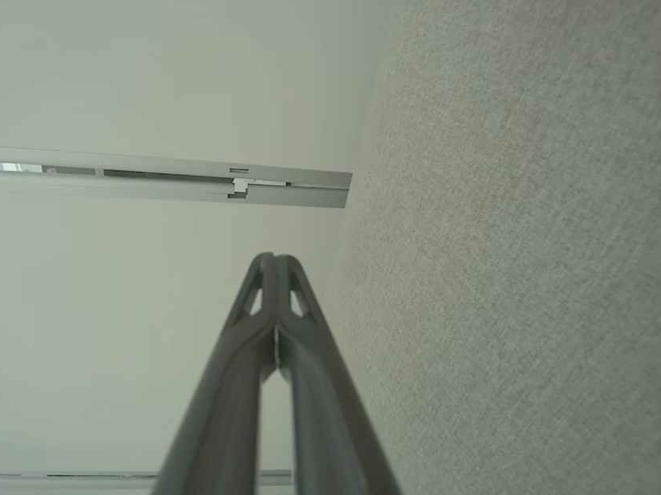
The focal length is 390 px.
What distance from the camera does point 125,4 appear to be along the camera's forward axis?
39.3 centimetres

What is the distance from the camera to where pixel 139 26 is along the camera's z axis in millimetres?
406

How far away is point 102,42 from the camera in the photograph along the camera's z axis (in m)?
0.40

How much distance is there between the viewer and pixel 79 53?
1.308 ft

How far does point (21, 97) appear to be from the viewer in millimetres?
402
